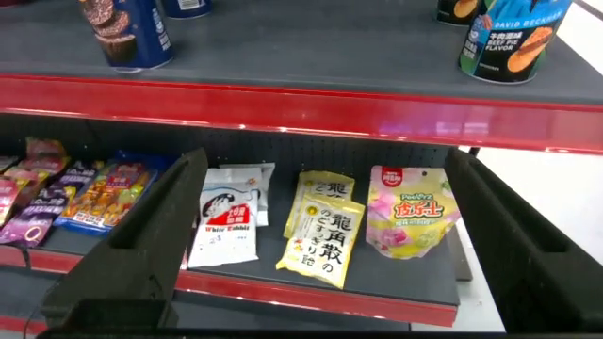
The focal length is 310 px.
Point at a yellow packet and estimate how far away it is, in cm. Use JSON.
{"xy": [324, 231], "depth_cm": 63.2}
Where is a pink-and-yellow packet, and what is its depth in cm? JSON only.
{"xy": [414, 212], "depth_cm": 53.5}
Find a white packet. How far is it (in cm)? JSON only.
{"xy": [226, 226], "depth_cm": 63.3}
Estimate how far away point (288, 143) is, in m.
0.722
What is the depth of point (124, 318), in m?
0.063
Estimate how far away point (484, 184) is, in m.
0.104
